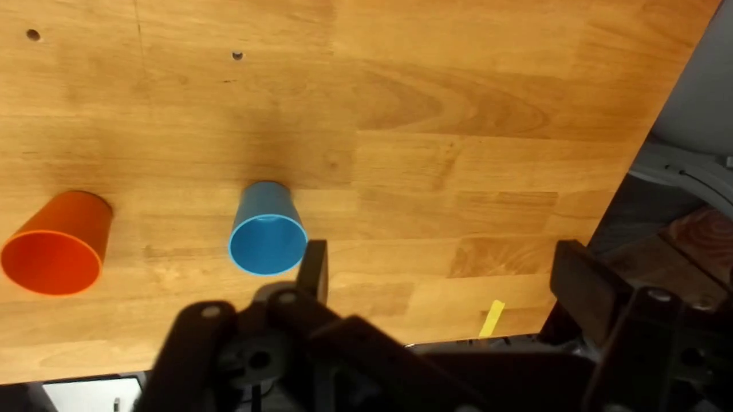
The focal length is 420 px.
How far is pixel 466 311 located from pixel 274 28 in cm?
50.1

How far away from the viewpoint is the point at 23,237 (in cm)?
38.4

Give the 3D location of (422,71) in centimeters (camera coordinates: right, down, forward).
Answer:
(5.7, -14.1, 43.5)

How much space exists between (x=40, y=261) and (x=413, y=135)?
39.3cm

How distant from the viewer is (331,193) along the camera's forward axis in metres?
0.492

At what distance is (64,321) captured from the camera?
515 mm

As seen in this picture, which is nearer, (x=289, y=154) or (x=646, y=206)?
(x=289, y=154)

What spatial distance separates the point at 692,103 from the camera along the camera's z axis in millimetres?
773

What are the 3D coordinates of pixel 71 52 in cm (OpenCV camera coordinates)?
(-25.2, -13.2, 35.8)

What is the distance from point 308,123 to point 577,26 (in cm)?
30.2

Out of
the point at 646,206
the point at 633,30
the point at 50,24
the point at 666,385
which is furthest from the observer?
the point at 646,206

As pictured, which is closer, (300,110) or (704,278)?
(300,110)

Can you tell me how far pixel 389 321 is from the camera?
0.648m

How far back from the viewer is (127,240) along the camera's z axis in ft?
1.545

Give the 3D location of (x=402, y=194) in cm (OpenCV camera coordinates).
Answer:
(4.3, -1.6, 51.7)

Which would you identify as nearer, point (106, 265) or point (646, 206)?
point (106, 265)

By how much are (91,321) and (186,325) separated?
533 mm

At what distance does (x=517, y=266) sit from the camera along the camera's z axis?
2.101 feet

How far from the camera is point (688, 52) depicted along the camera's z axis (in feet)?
1.613

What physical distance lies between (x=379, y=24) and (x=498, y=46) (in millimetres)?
130

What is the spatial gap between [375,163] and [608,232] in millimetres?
1421

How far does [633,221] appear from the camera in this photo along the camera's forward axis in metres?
1.549

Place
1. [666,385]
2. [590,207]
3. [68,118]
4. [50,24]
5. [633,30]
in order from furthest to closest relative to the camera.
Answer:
[590,207] → [633,30] → [68,118] → [50,24] → [666,385]
